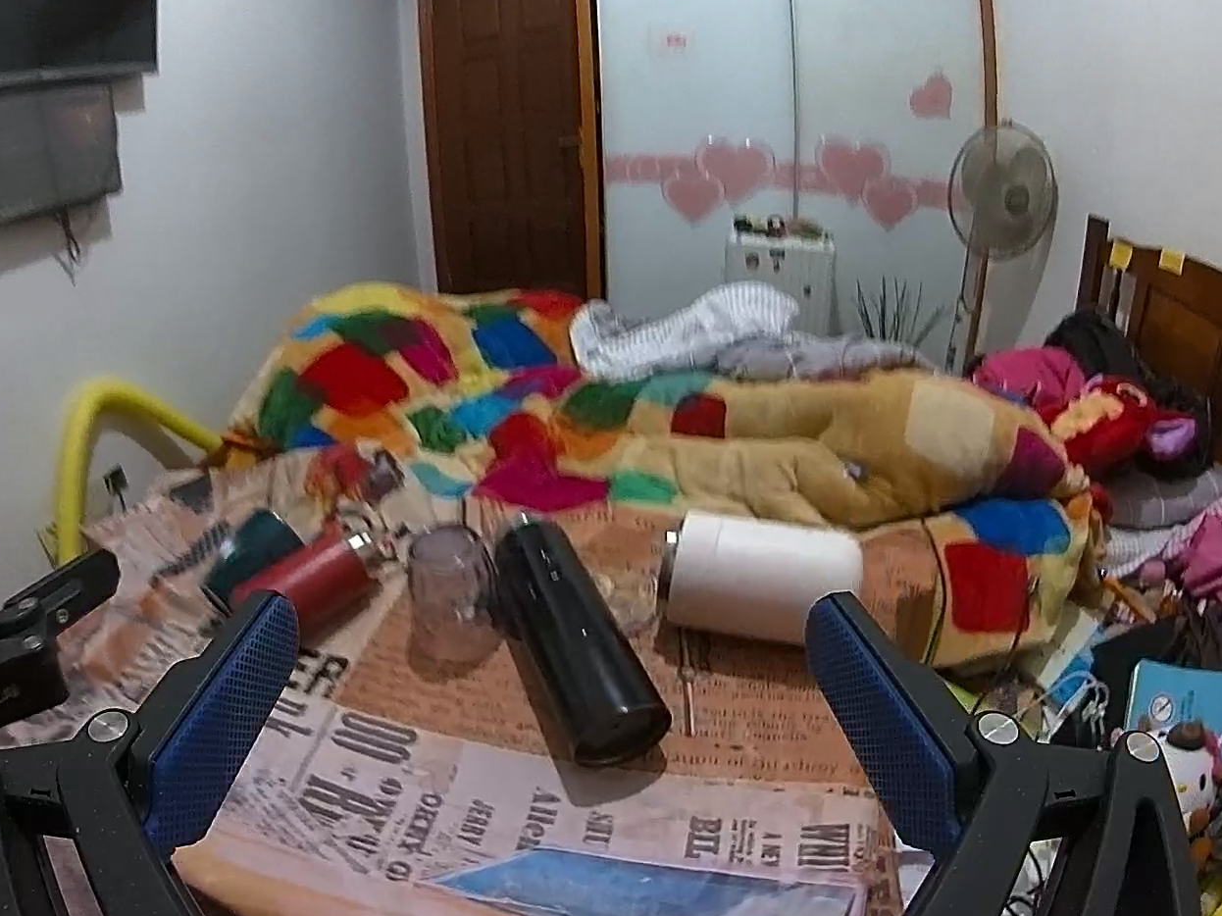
teleop here, will the black flask fit between the pads at 100 mm open? Reply YES or NO. YES
Where along the depth axis is the black flask, counting from the camera? 306 mm
